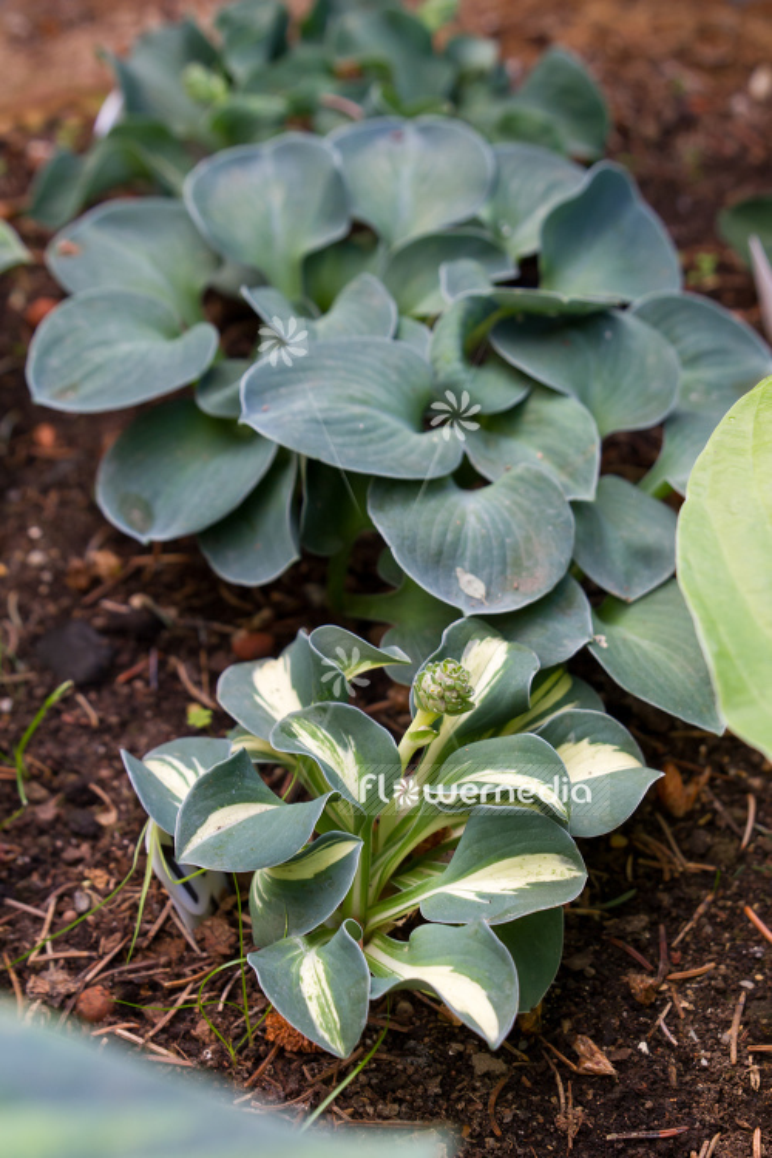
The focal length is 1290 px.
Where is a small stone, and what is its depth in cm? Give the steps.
Location: (74, 653)
Opposite edges: (39, 639), (108, 664)
Span in pixels = sqrt((108 - 39)**2 + (664 - 639)**2) = 73 px
Physical span ~ 2.6 cm
Depth = focal length * physical span / span in pixels = 1290 * 2.6 / 73 = 45.9 cm
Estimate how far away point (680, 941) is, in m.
0.378
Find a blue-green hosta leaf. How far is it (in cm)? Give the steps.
Location: (352, 408)
Opposite edges: (244, 380), (460, 443)
Span in pixels = sqrt((460 - 244)**2 + (443 - 380)**2) = 225 px
Physical span ~ 6.9 cm
Depth = focal length * physical span / span in pixels = 1290 * 6.9 / 225 = 39.6 cm
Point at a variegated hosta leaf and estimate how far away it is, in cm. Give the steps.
Location: (505, 871)
Opposite edges: (403, 897), (575, 845)
Span in pixels = sqrt((575 - 403)**2 + (897 - 845)**2) = 180 px
Physical span ~ 4.8 cm
Depth = focal length * physical span / span in pixels = 1290 * 4.8 / 180 = 34.4 cm
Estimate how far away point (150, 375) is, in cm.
43.8
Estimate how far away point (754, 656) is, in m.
0.305
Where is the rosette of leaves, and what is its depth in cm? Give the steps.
Location: (411, 382)
Opposite edges: (53, 252), (683, 480)
Span in pixels = sqrt((683 - 53)**2 + (480 - 252)**2) = 670 px
Physical span ~ 23.1 cm
Depth = focal length * physical span / span in pixels = 1290 * 23.1 / 670 = 44.5 cm
